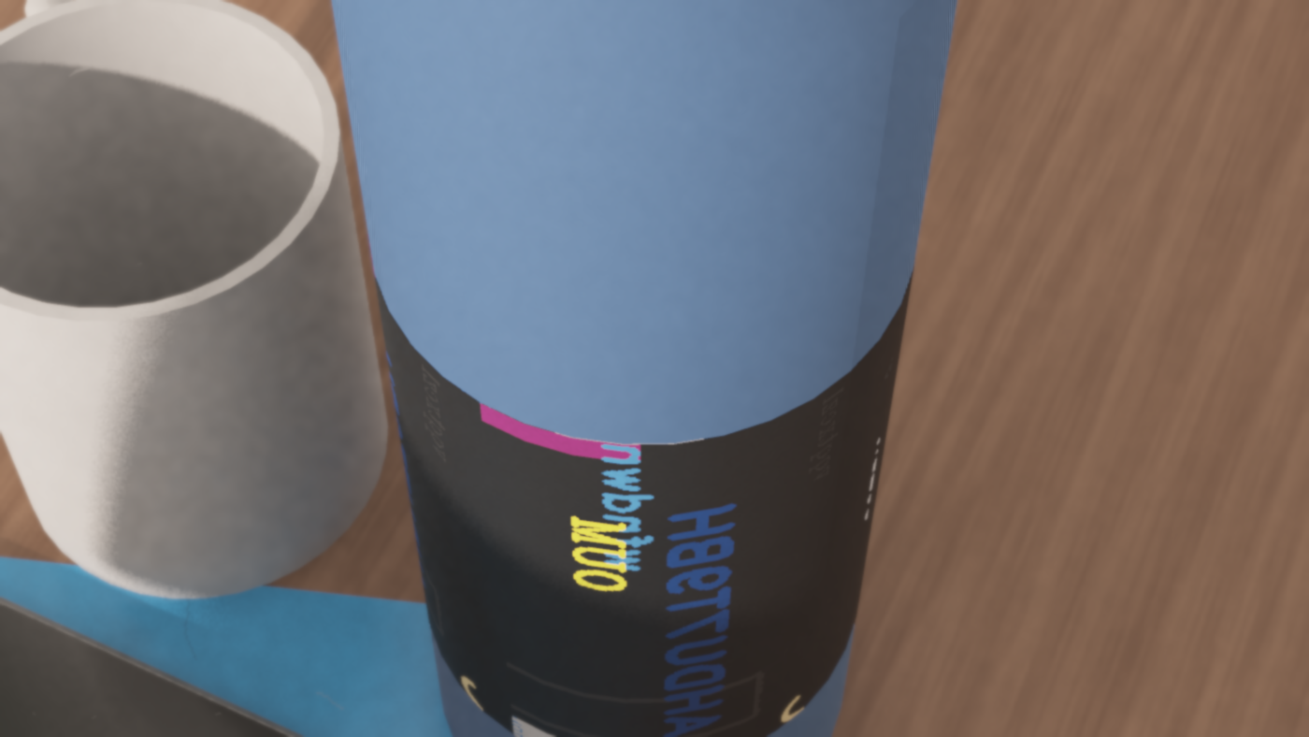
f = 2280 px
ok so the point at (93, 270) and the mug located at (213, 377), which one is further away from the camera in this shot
point at (93, 270)

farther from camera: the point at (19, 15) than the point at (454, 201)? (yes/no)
Yes.

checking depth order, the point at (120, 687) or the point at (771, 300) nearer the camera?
point at (771, 300)

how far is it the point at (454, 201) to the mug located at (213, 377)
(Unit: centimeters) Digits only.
14.6

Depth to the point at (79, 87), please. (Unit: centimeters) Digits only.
47.6

